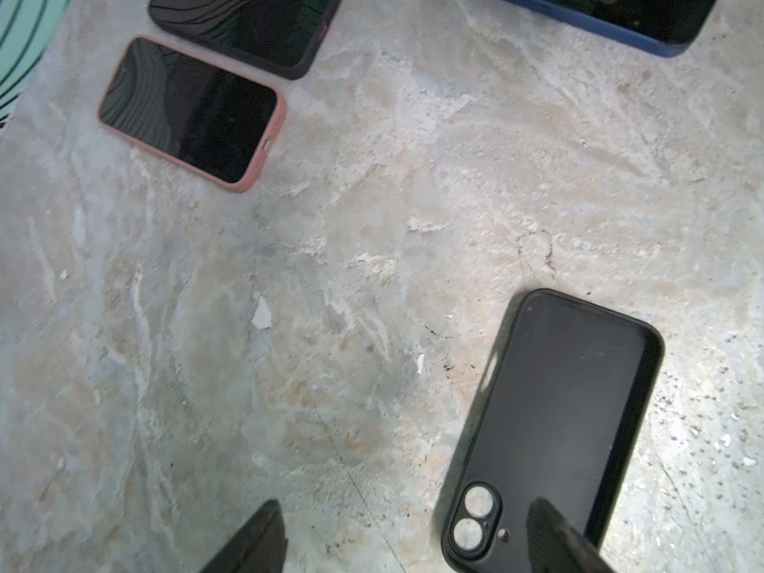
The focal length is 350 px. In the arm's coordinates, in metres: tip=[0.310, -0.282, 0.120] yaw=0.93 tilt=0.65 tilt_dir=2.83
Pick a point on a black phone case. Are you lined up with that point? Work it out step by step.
Black phone case: pixel (555, 436)
Going straight down, the gripper lands at: (444, 439)
Gap right in the image ≈ 0.061 m
Gap up in the image ≈ 0.003 m
Image right, in the arm's axes = (cos(yaw), sin(yaw)) = (cos(0.93), sin(0.93)) = (0.598, 0.802)
Image up, in the arm's axes = (-sin(yaw), cos(yaw)) = (-0.802, 0.598)
Move = gap right × image right + gap up × image up = 0.061 × (0.598, 0.802) + 0.003 × (-0.802, 0.598) = (0.034, 0.051) m
Target = tip + move = (0.310, -0.282) + (0.034, 0.051) = (0.344, -0.231) m
Length of the move = √(0.034² + 0.051²) = 0.061 m
Lined up (within 0.02 m)? 0.061 ≥ 0.02, so no
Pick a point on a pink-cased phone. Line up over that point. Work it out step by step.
Pink-cased phone: pixel (277, 118)
Going straight down, the gripper lands at: (444, 439)
Gap right in the image ≈ -0.111 m
Gap up in the image ≈ 0.199 m
Image right, in the arm's axes = (cos(yaw), sin(yaw)) = (cos(0.93), sin(0.93)) = (0.598, 0.802)
Image up, in the arm's axes = (-sin(yaw), cos(yaw)) = (-0.802, 0.598)
Move = gap right × image right + gap up × image up = -0.111 × (0.598, 0.802) + 0.199 × (-0.802, 0.598) = (-0.226, 0.030) m
Target = tip + move = (0.310, -0.282) + (-0.226, 0.030) = (0.084, -0.252) m
Length of the move = √((-0.226)² + 0.030²) = 0.228 m
Lined up before moving (within 0.02 m)? 0.228 ≥ 0.02, so no
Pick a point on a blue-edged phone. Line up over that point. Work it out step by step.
Blue-edged phone: pixel (658, 26)
Going straight down, the gripper lands at: (444, 439)
Gap right in the image ≈ 0.126 m
Gap up in the image ≈ 0.215 m
Image right, in the arm's axes = (cos(yaw), sin(yaw)) = (cos(0.93), sin(0.93)) = (0.598, 0.802)
Image up, in the arm's axes = (-sin(yaw), cos(yaw)) = (-0.802, 0.598)
Move = gap right × image right + gap up × image up = 0.126 × (0.598, 0.802) + 0.215 × (-0.802, 0.598) = (-0.097, 0.230) m
Target = tip + move = (0.310, -0.282) + (-0.097, 0.230) = (0.213, -0.052) m
Length of the move = √((-0.097)² + 0.230²) = 0.250 m
Lined up before moving (within 0.02 m)? 0.250 ≥ 0.02, so no
